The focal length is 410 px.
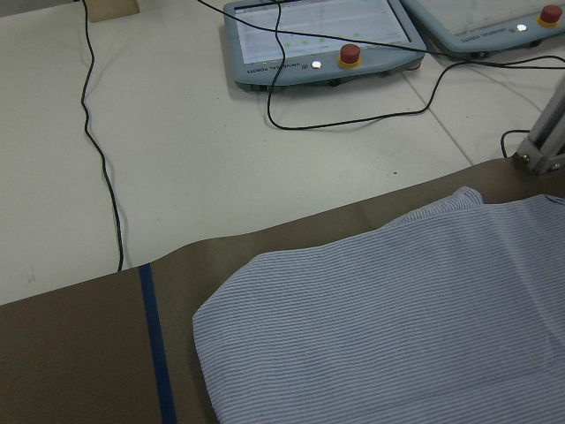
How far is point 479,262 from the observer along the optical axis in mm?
342

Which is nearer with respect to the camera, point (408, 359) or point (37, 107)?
point (408, 359)

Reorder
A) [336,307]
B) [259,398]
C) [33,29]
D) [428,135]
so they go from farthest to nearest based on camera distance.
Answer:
[33,29]
[428,135]
[336,307]
[259,398]

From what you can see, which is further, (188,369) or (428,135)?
(428,135)

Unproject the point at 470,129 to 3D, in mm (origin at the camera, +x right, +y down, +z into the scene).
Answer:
(261, -119, 573)

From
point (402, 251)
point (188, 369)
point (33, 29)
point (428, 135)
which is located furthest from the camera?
point (33, 29)

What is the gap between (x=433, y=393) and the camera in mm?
287

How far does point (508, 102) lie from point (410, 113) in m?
0.15

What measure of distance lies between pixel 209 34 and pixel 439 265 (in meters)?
0.58

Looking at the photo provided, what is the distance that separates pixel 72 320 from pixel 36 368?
0.136ft

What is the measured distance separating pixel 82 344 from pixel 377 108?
1.587 feet

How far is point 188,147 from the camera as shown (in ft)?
1.88

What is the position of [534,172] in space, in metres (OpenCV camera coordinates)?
(0.238, -0.039, 0.388)

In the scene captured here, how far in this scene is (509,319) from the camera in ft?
1.04

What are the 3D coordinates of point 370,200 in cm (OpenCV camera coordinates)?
(8.2, -1.3, 38.6)

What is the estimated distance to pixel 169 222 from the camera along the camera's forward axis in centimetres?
50.4

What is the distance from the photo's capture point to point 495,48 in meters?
0.63

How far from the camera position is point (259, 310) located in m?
0.32

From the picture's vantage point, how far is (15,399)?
29.5 cm

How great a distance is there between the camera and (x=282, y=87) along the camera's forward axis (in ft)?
2.08

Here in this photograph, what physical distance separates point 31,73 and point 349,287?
0.66 meters

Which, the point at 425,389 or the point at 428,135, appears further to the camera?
the point at 428,135

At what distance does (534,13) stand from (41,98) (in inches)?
31.50
